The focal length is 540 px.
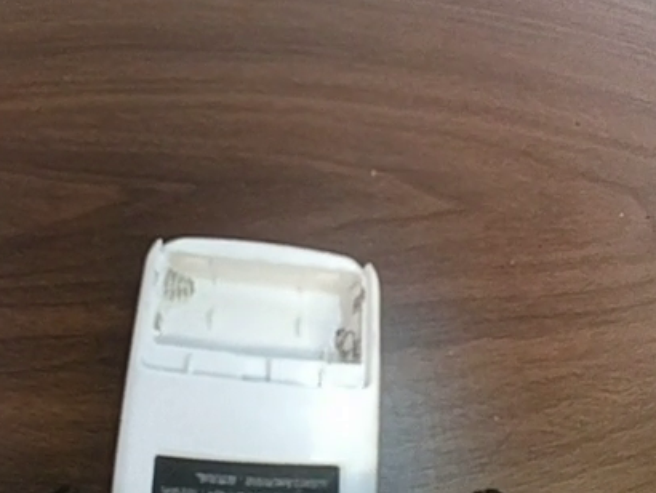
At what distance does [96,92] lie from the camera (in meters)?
0.15

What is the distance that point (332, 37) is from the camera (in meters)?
0.19

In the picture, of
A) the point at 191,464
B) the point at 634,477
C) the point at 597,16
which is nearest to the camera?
the point at 191,464

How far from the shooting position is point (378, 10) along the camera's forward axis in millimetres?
202

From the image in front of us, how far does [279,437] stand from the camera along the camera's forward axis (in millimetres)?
103

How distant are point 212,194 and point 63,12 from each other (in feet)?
0.33

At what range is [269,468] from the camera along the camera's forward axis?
0.327 feet

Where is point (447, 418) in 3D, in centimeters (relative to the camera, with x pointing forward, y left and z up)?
(13.1, -3.1, -4.4)

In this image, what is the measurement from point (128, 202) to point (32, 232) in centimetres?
2.8

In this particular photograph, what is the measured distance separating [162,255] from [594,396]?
12.8 cm

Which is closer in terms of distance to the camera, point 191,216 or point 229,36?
point 191,216

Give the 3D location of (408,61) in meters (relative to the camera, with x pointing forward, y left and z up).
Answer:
(0.190, -0.031, 0.068)

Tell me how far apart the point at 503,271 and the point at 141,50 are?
137mm

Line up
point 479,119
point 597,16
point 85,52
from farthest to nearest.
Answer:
point 597,16 > point 479,119 > point 85,52

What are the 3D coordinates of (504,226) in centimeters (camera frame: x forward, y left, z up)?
(16.4, -5.6, 0.6)

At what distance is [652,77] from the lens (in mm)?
235

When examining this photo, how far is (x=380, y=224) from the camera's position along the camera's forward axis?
0.15m

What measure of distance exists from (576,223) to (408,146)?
6.5 centimetres

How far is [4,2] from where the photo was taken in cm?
16.5

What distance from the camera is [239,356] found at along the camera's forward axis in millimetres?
110

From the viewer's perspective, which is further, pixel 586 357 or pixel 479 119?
pixel 479 119

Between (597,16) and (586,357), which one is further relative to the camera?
(597,16)

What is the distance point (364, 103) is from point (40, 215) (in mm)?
108
